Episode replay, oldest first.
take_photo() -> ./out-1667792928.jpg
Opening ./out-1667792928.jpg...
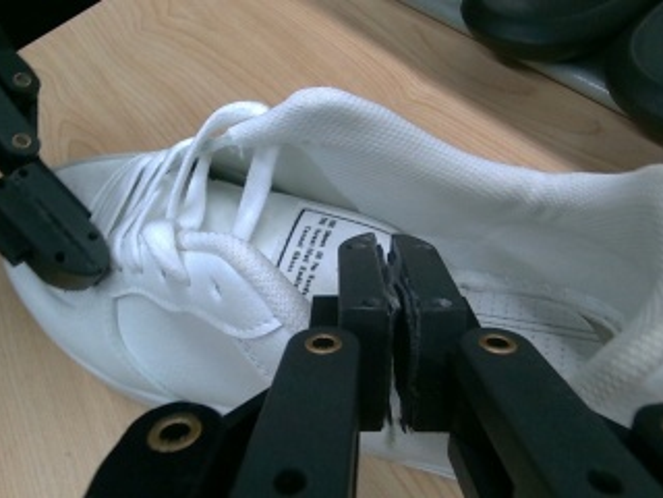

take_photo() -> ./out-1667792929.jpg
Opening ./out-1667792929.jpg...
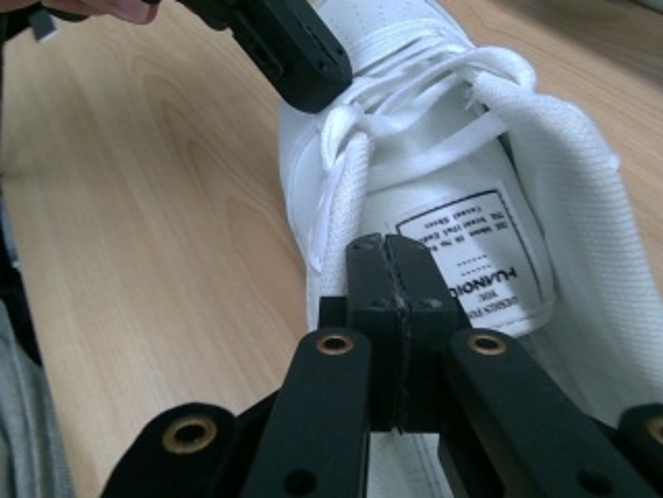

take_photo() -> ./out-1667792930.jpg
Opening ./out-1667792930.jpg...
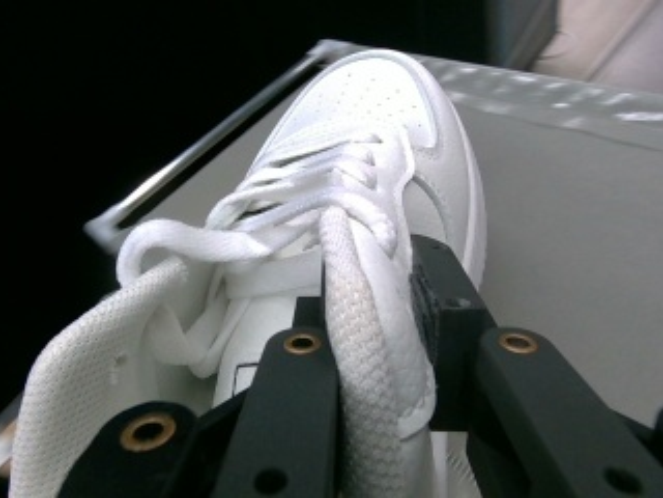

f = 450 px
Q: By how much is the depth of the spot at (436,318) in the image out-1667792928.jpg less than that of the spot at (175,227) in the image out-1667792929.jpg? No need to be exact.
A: 18 cm.
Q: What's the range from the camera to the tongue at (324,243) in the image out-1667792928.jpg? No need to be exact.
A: About 14 cm.
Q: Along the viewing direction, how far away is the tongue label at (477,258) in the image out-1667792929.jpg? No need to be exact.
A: About 13 cm.
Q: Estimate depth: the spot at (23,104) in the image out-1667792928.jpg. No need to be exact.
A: About 15 cm.
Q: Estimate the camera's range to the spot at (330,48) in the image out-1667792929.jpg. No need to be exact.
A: About 15 cm.
